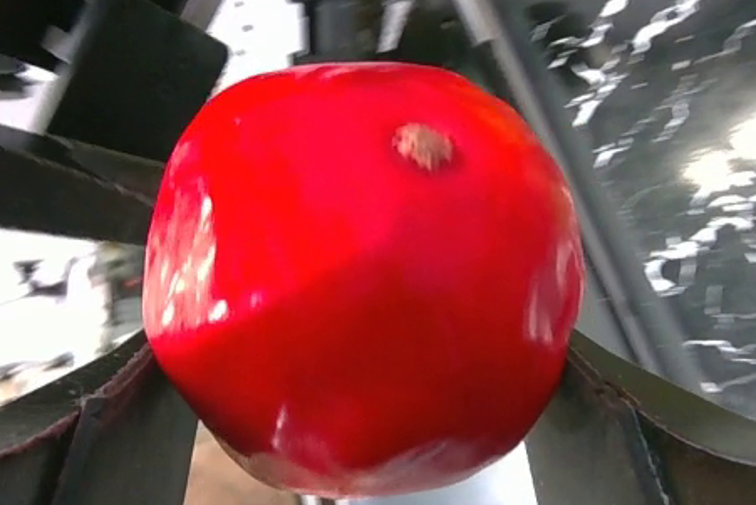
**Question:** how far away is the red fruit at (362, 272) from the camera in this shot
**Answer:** 8.4 centimetres or so.

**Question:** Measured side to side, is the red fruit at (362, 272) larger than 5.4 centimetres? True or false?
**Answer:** True.

